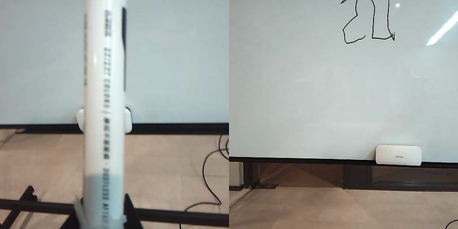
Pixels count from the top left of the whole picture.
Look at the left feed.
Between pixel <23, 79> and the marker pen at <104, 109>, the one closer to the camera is the marker pen at <104, 109>.
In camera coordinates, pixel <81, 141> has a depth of 164.3 centimetres.
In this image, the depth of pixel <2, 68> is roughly 52.2 centimetres.
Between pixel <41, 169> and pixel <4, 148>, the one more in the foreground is pixel <41, 169>.
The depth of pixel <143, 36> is 39.9 centimetres.
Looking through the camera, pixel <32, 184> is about 136.6 centimetres away.
